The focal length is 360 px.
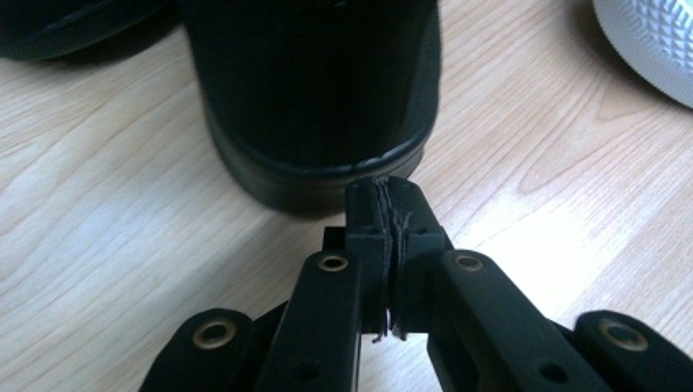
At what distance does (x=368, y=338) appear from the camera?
12.9 centimetres

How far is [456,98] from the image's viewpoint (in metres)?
0.159

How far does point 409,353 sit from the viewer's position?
0.130m

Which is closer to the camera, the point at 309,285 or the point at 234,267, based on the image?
the point at 309,285

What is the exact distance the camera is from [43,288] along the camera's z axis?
0.121 m

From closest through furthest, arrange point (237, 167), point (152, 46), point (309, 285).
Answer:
point (309, 285) < point (237, 167) < point (152, 46)

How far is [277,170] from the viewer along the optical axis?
0.389 ft

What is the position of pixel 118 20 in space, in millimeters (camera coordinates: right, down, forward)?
(-77, -60, 119)

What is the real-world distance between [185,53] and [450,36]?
120mm

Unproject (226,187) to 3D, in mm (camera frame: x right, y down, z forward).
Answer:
(-46, -4, 137)

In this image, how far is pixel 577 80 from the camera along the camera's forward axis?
17.0 centimetres

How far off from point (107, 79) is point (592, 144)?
212mm

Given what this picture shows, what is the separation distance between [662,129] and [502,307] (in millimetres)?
173

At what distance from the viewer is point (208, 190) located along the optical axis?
5.35 inches

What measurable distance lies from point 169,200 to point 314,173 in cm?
5.8

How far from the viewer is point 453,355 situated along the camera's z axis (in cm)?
7.0

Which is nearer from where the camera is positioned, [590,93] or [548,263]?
[548,263]
